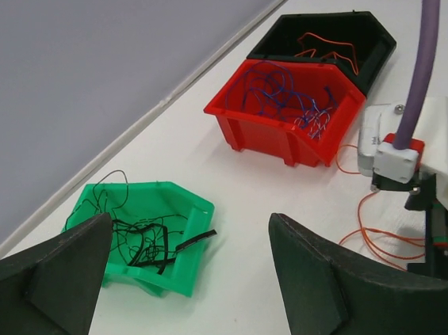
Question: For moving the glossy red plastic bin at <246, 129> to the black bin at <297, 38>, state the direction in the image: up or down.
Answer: Up.

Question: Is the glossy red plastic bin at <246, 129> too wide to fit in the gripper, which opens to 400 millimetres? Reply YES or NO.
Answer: NO.

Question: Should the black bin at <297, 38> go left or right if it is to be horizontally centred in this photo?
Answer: Left.

